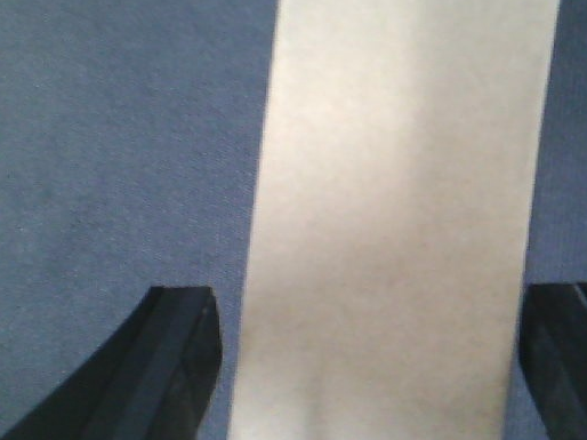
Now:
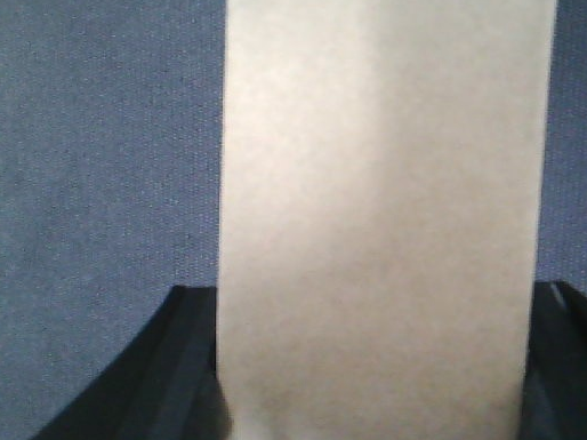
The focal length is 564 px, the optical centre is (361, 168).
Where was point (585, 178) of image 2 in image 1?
[583, 220]
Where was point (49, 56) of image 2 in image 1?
[88, 80]
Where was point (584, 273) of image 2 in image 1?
hidden
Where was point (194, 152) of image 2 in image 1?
[216, 176]
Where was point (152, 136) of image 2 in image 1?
[178, 159]
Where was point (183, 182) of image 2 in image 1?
[203, 203]
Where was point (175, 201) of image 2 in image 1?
[194, 221]
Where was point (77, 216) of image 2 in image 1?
[100, 230]
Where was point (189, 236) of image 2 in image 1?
[205, 254]
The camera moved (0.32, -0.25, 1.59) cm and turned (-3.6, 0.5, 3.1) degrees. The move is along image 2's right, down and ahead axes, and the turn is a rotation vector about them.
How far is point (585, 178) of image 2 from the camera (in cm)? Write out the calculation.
Same point in image 1: (583, 220)
Lens distortion: small
Corrected for the turn = (583, 220) rotated by (3.6, -0.5, -3.1) degrees = (578, 172)
Parallax in x = 578 − 585 = -7 px, too small to triangulate
Estimated depth ≈ 23.7 cm
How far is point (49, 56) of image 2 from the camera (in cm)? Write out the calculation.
Same point in image 1: (88, 80)
Lens distortion: small
Corrected for the turn = (88, 80) rotated by (3.6, -0.5, -3.1) degrees = (73, 58)
Parallax in x = 73 − 49 = 24 px
Pixels from centre = 73 − 361 = -288 px
Depth = (focal length × move right − pixels from centre × move ahead) / parallax = (564 × 0.32 − (-288) × 1.59) / 24 = (180.48 − (-457.92)) / 24 = 638.4 / 24 = 26.6 cm
